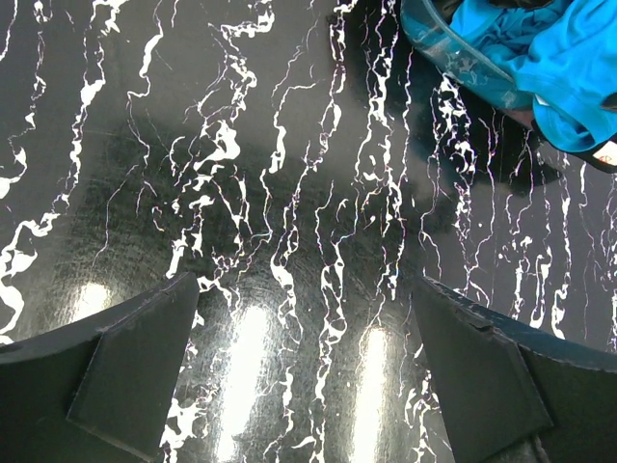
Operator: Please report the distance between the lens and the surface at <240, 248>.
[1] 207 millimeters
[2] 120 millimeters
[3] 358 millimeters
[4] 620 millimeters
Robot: [3] 358 millimeters
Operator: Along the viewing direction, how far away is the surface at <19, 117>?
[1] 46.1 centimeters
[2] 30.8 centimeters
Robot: [2] 30.8 centimeters
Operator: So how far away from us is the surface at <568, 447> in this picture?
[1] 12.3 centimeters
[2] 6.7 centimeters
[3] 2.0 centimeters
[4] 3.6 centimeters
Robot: [2] 6.7 centimeters
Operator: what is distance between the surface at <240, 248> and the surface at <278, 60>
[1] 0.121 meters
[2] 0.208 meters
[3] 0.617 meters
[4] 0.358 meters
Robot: [2] 0.208 meters
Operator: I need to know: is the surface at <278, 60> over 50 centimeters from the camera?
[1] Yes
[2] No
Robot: [2] No
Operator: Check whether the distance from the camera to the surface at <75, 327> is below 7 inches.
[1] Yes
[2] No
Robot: [1] Yes
